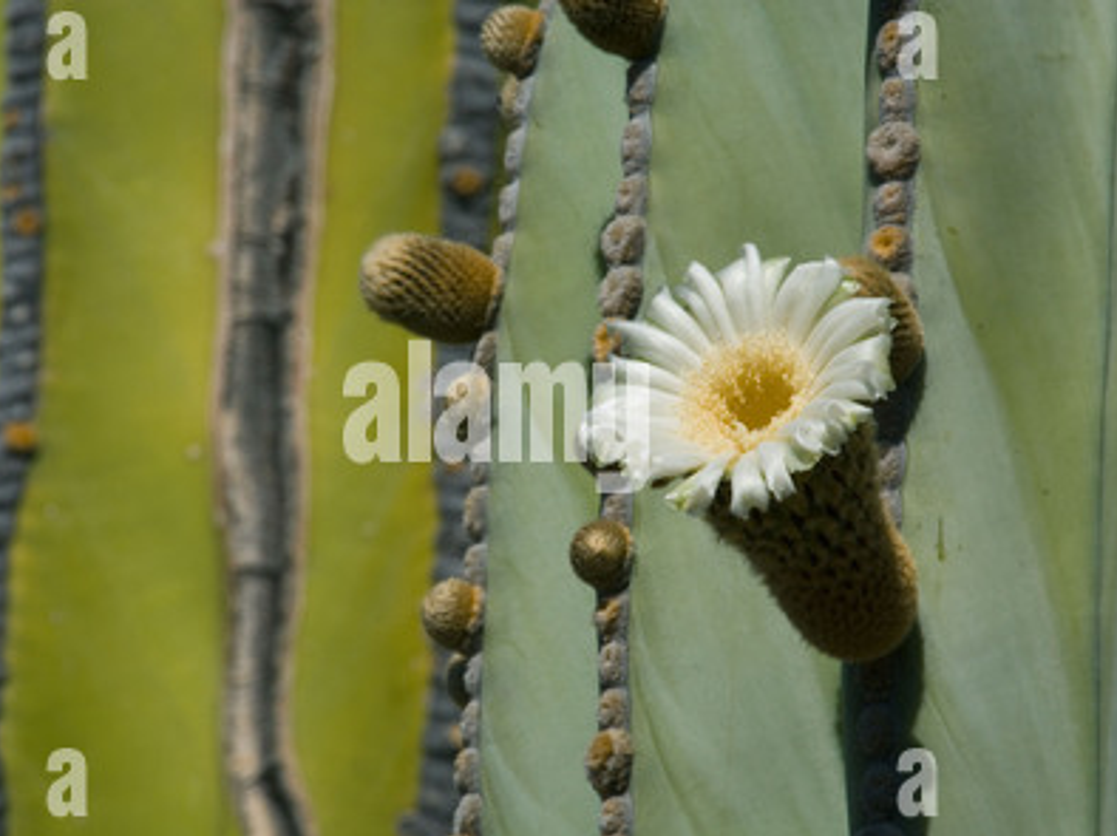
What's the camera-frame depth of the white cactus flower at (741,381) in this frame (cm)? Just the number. 74.0
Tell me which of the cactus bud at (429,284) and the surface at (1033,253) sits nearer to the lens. surface at (1033,253)
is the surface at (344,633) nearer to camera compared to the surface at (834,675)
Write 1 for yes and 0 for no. 0
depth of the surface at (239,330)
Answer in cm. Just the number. 103.8
